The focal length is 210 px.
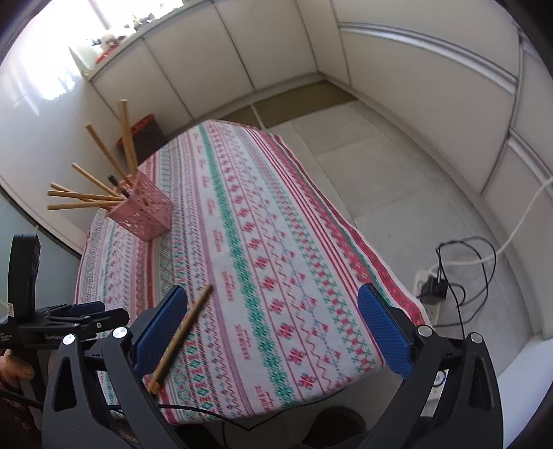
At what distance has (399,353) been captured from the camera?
0.199 ft

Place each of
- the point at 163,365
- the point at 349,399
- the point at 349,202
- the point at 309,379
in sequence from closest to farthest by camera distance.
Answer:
the point at 309,379 → the point at 163,365 → the point at 349,399 → the point at 349,202

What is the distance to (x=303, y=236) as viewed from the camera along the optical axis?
0.805 feet

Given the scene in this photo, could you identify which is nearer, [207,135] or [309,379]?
[309,379]

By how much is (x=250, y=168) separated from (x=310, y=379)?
0.32m

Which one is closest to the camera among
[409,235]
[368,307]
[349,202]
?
[368,307]

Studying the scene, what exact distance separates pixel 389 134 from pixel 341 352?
773 mm

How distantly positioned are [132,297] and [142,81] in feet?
3.81

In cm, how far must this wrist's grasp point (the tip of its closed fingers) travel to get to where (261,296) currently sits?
10.4

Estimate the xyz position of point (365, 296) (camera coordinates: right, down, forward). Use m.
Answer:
(0.048, 0.036, 0.100)

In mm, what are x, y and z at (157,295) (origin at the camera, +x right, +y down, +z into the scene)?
(-172, 100, 272)

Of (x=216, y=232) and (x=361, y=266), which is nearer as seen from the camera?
(x=361, y=266)

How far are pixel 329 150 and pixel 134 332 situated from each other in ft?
2.47

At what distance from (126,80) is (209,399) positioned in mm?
1379

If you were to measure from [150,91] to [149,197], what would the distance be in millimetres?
1029

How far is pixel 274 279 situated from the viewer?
23.1 centimetres

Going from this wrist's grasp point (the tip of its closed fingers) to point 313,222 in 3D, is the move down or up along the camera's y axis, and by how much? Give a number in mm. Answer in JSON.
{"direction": "up", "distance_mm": 43}

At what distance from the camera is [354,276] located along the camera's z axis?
7.95 inches

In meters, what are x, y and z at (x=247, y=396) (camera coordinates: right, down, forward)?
(-0.026, 0.172, 0.165)

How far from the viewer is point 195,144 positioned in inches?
18.81

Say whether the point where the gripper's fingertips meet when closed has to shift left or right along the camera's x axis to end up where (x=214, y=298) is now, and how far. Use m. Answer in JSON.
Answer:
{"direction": "left", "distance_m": 0.071}

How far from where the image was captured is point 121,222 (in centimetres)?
28.8

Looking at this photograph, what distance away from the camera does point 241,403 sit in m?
0.16

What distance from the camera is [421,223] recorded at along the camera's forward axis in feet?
1.49

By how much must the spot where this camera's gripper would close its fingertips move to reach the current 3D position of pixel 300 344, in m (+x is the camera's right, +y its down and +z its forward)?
(0.025, 0.077, 0.054)

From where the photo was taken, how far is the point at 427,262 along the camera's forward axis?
1.312 ft

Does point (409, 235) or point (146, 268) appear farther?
point (409, 235)
